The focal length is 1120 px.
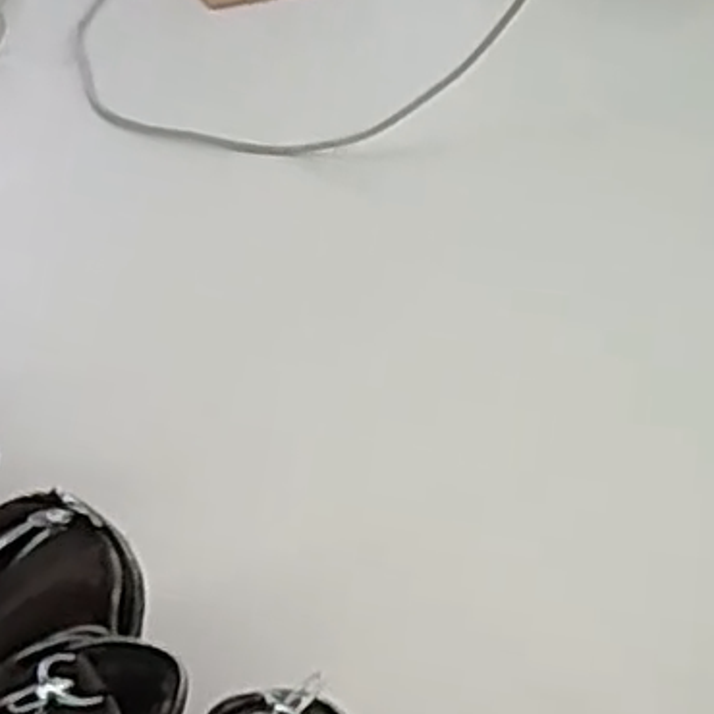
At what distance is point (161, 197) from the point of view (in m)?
1.108

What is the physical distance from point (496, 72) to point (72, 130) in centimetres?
44.8

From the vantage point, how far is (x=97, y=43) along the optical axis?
1.227 m

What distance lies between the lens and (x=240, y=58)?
1224mm

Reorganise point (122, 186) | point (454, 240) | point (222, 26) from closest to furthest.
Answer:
point (454, 240), point (122, 186), point (222, 26)

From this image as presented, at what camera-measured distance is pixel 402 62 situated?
117.9 cm

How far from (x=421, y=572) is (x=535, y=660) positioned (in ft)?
0.372

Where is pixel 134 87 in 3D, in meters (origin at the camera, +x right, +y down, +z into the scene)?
(-0.236, -0.285, 1.170)

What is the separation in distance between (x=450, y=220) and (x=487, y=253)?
0.049m

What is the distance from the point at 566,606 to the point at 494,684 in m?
0.079

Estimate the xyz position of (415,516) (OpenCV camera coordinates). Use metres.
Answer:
(0.046, 0.122, 0.887)

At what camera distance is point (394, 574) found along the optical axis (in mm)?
861

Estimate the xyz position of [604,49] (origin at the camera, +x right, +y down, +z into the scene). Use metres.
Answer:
(0.261, -0.323, 1.147)

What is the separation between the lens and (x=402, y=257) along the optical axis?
1.031 m

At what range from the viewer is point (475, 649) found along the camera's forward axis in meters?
0.812

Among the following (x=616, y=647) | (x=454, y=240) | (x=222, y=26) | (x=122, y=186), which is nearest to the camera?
(x=616, y=647)

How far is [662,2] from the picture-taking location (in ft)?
4.483

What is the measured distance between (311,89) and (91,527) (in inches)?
28.96

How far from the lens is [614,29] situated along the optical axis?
1.232 metres

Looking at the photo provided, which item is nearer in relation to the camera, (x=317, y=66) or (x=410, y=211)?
(x=410, y=211)

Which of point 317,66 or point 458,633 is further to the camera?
point 317,66

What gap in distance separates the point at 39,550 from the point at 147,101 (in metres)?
0.741

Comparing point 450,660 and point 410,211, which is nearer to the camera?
point 450,660
